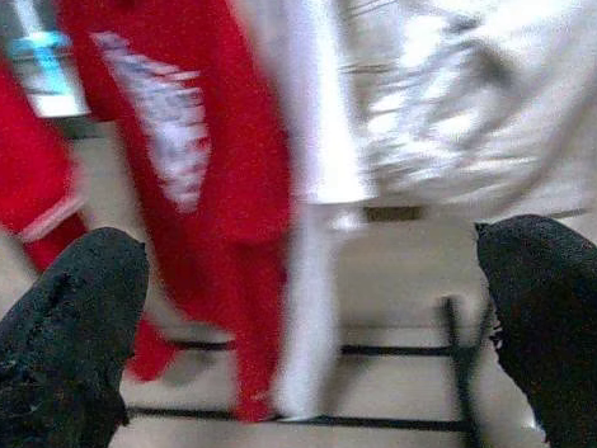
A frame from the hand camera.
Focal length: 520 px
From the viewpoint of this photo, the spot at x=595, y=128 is 43.1 cm away.
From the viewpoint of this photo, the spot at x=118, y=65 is 56.6 cm away.
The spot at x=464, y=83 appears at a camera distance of 42.1 cm.
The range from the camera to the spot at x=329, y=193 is 42.7 cm.
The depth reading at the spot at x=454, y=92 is 42.5 cm.
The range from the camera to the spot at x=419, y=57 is 40.0 cm.
